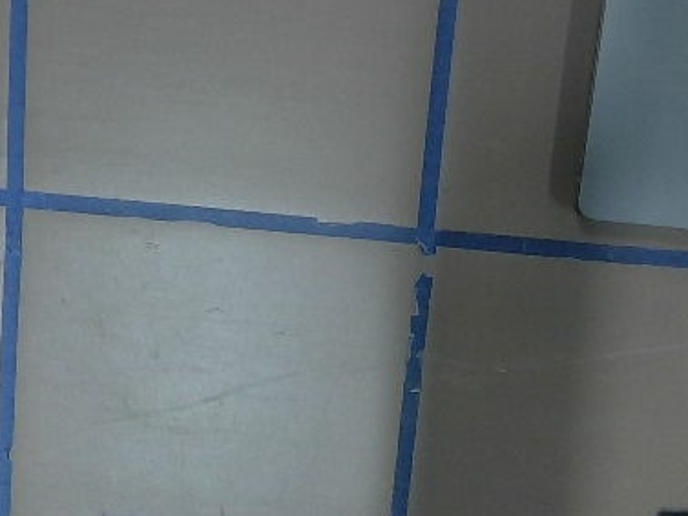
Tell me if point (210, 489) is nearer to the camera than 41 inches. Format: JSON
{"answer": true}
Taking 39 inches as the threshold, is point (256, 179) beyond it from the camera? Format: JSON
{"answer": false}
Where along the depth axis is point (446, 418), counting from the camera? (in inches) Format: JSON
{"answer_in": 19.8}
